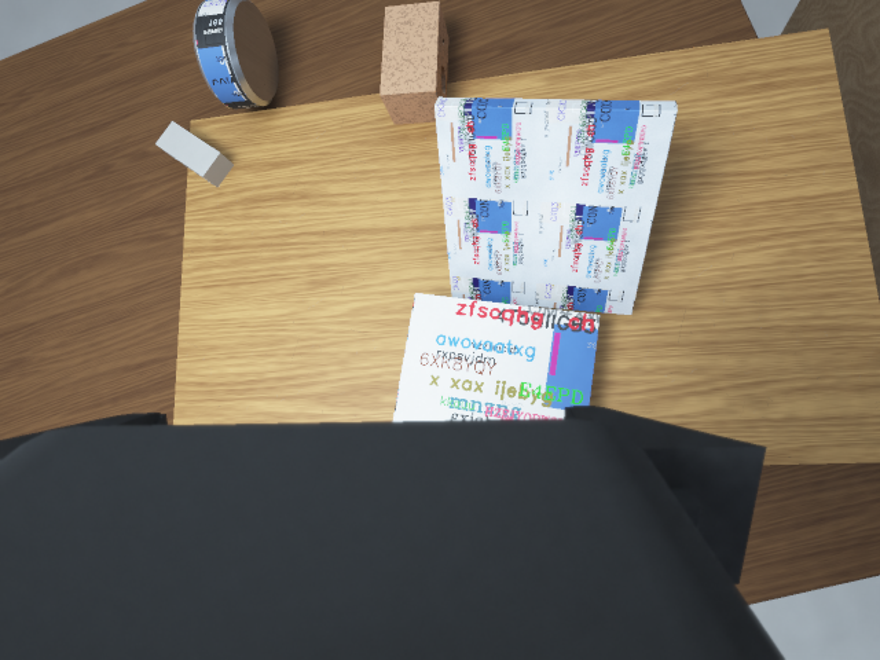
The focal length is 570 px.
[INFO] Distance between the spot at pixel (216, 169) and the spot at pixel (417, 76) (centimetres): 19.6cm
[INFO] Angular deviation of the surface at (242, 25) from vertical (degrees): 0°
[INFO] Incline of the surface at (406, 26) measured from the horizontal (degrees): 0°
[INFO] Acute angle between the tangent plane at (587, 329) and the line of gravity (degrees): 90°
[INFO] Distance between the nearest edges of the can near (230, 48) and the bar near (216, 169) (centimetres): 3.7cm
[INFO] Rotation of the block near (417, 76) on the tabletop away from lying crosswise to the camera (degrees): 88°
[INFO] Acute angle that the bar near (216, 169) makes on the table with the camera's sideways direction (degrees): 36°
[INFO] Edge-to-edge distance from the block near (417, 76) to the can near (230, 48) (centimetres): 11.0cm
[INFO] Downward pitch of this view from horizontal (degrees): 75°
